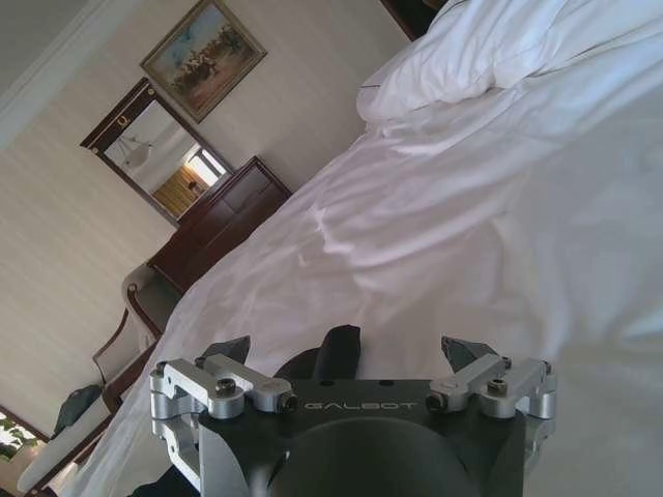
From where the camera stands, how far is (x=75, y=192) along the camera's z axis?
129.99 inches

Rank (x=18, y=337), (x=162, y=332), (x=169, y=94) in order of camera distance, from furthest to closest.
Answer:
1. (x=18, y=337)
2. (x=169, y=94)
3. (x=162, y=332)

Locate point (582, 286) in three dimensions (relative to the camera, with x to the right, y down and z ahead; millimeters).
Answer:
(138, 18, 218)

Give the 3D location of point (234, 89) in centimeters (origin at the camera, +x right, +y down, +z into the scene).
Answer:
(-74.4, -131.5, 325.5)

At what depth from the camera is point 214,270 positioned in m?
1.534

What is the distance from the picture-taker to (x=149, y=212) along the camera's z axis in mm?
3406

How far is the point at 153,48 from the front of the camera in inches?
122.81

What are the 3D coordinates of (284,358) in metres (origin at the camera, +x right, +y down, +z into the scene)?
(-0.049, 0.123, 0.471)

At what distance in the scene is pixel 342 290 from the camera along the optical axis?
49.9 centimetres

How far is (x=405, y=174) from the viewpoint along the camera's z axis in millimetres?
618

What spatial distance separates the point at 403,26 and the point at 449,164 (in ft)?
10.368

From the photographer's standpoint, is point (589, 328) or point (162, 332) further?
point (162, 332)

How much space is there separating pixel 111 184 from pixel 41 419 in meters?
2.291

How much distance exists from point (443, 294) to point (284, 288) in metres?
0.353

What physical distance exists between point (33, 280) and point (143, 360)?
2518mm

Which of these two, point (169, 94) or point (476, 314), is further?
point (169, 94)

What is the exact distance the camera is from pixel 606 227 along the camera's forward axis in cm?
23.0

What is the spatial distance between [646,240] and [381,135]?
0.959m

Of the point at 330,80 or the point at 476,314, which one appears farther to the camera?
the point at 330,80

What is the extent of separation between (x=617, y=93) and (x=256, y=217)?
282.4 cm

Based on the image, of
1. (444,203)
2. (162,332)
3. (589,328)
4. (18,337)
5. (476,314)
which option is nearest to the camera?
(589,328)

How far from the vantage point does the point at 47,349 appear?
3.565m

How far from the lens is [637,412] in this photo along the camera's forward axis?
0.525ft
